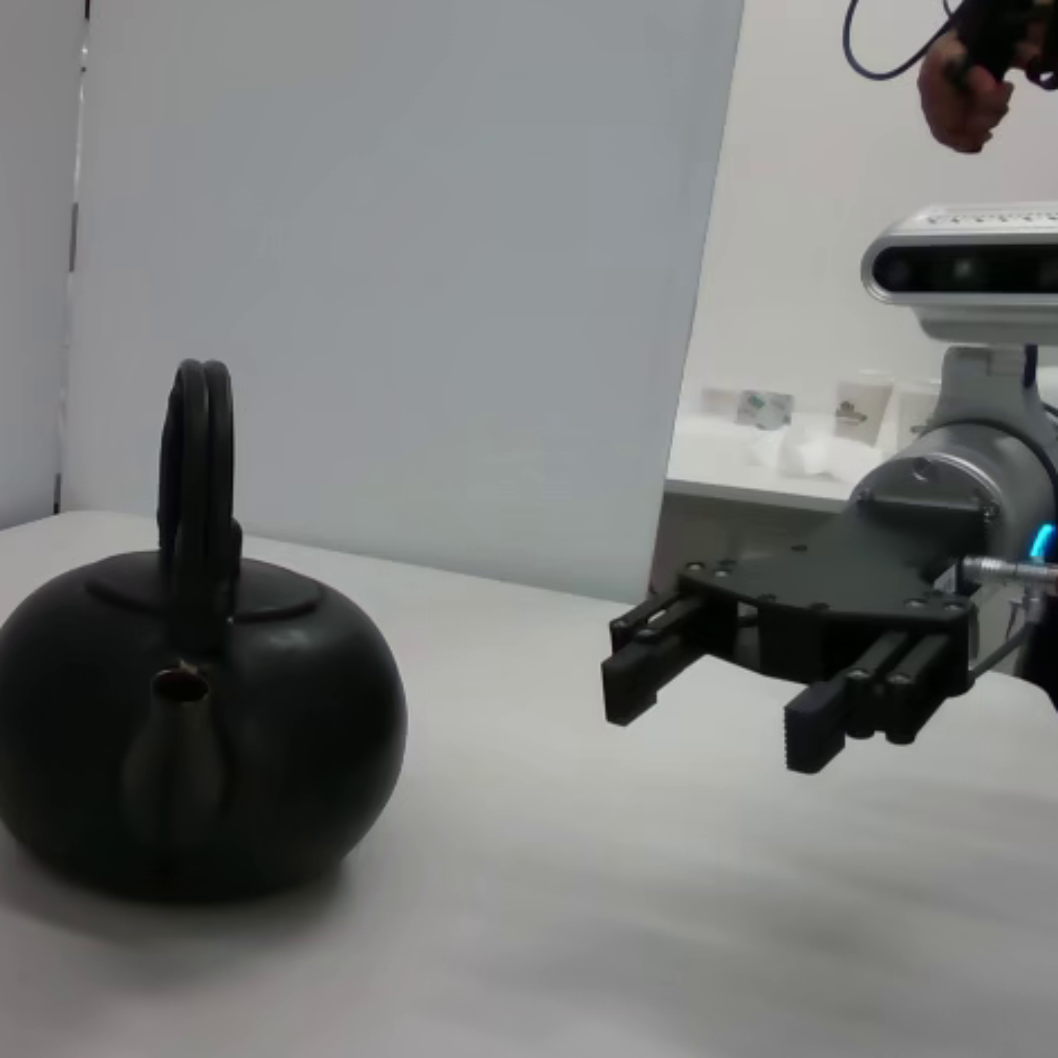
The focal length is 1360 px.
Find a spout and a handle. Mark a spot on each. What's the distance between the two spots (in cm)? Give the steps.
Spout: pixel (173, 772), depth ≈ 35.9 cm
Handle: pixel (200, 536), depth ≈ 37.4 cm
Gap in the image plane ≈ 6.2 cm
Depth gap = 37.4 - 35.9 = 1.5 cm
Straight-line distance = √(gap in the image plane² + depth gap²) = √(6.2² + 1.5²) = 6.4 cm
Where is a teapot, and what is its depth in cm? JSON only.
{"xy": [189, 709], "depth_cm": 33.4}
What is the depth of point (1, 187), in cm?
81.1
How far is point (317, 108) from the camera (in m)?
0.841
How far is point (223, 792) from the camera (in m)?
0.368
